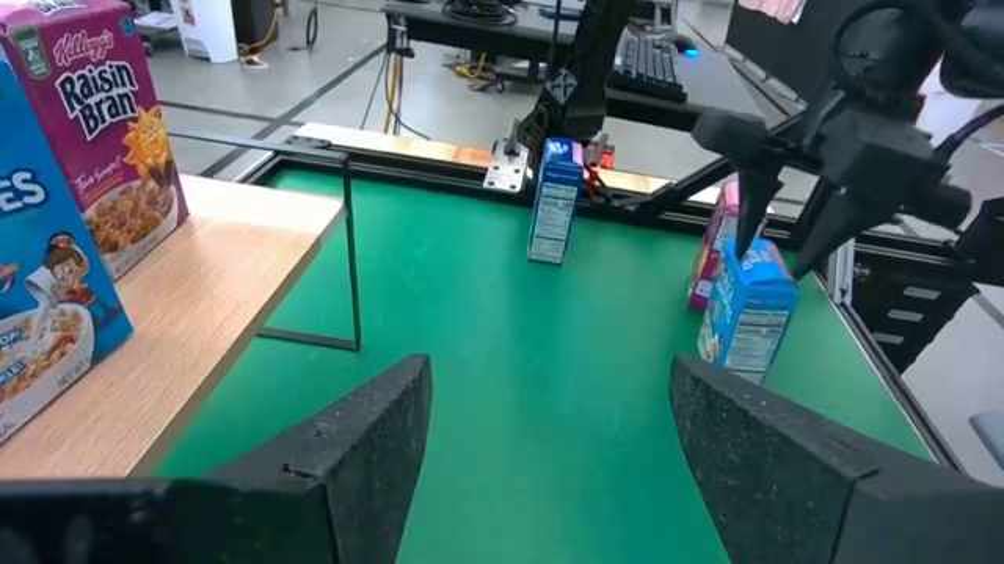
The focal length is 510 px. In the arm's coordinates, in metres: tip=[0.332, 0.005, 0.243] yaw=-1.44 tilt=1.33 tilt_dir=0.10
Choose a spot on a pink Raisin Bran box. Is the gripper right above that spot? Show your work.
Pink Raisin Bran box: at (71, 41)
Going straight down, the gripper lands: below the image
Error right in the image ≈ -0.203 m
Error up in the image ≈ 0.160 m
Image right, in the arm's axes = (cos(yaw), sin(yaw)) = (cos(-1.44), sin(-1.44)) = (0.130, -0.991)
Image up, in the arm's axes = (-sin(yaw), cos(yaw)) = (0.991, 0.130)
Move = error right * image right + error up * image up = -0.203 * (0.130, -0.991) + 0.160 * (0.991, 0.130) = (0.132, 0.222) m
New position = tip + move = (0.332, 0.005) + (0.132, 0.222) = (0.464, 0.227) m
Length of the move = sqrt(0.132^2 + 0.222^2) = 0.258 m
Lined up (within 0.02 m)? 0.258 >= 0.02, so no
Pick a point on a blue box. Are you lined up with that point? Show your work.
Blue box: at (559, 182)
Going straight down, the gripper lands: below the image
Error right in the image ≈ 0.060 m
Error up in the image ≈ 0.419 m
Image right, in the arm's axes = (cos(yaw), sin(yaw)) = (cos(-1.44), sin(-1.44)) = (0.130, -0.991)
Image up, in the arm's axes = (-sin(yaw), cos(yaw)) = (0.991, 0.130)
Move = error right * image right + error up * image up = 0.060 * (0.130, -0.991) + 0.419 * (0.991, 0.130) = (0.423, -0.005) m
New position = tip + move = (0.332, 0.005) + (0.423, -0.005) = (0.755, 0.000) m
Length of the move = sqrt(0.423^2 + (-0.005)^2) = 0.423 m
Lined up (within 0.02 m)? 0.423 >= 0.02, so no
